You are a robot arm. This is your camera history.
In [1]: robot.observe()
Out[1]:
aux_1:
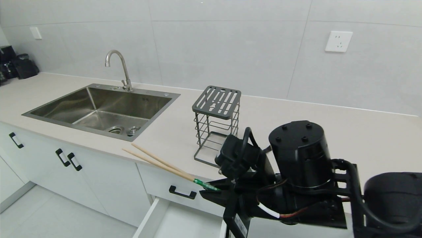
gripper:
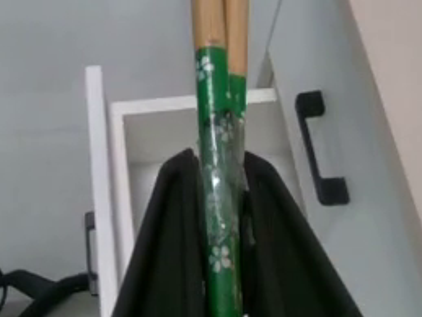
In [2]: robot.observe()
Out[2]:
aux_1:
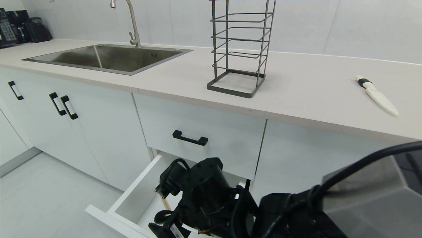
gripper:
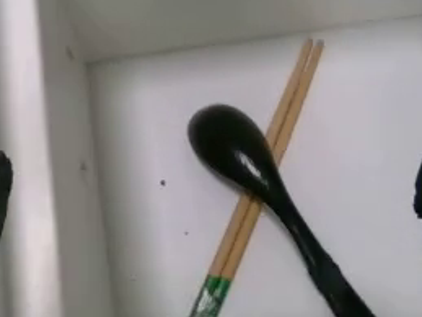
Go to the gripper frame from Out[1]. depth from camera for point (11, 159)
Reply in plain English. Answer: Approximately 1049 mm.
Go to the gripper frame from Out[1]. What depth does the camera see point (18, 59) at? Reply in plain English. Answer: 1151 mm, roughly.
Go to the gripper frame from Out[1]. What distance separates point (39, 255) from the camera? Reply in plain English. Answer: Somewhere near 960 mm.
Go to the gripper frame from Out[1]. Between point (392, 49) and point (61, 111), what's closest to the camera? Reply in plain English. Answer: Point (392, 49) is in front.
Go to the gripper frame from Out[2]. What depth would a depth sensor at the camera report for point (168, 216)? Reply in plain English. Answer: Somewhere near 298 mm.
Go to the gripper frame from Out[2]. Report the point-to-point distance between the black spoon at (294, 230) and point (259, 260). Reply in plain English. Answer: Roughly 24 mm in a straight line.
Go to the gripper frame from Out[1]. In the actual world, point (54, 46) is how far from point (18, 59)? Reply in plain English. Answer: About 84 mm.
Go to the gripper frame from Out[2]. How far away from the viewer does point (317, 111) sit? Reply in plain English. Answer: 297 mm.
